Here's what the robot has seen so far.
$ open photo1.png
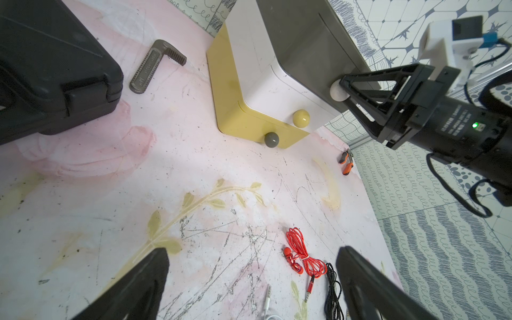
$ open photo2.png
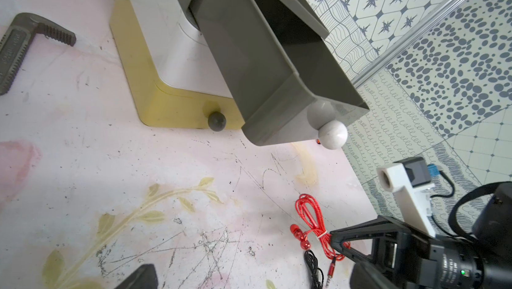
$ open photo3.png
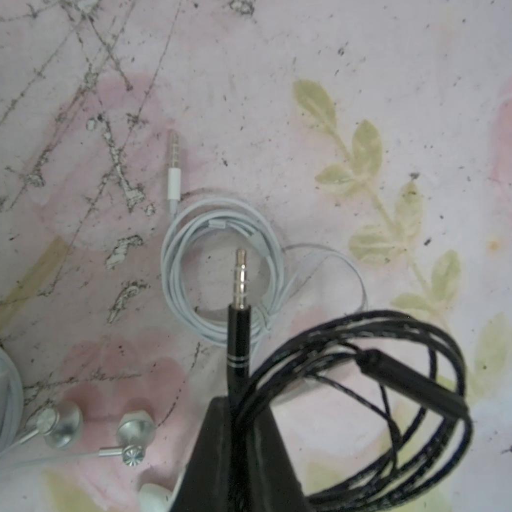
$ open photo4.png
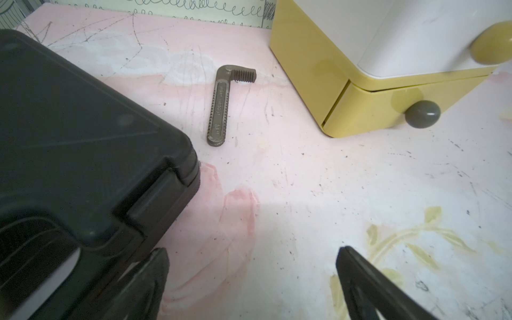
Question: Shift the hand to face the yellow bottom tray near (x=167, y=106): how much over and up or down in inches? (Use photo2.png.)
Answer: Left: 4.3 inches; up: 0.9 inches.

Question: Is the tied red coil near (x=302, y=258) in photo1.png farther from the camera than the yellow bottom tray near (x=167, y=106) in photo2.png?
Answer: Yes.

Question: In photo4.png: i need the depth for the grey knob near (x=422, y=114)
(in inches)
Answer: 7.3 inches.

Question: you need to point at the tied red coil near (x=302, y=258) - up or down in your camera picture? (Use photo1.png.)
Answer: Down.

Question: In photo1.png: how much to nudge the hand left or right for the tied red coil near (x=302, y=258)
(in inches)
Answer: Right: 3.4 inches.

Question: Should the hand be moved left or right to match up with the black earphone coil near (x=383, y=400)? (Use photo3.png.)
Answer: Right.

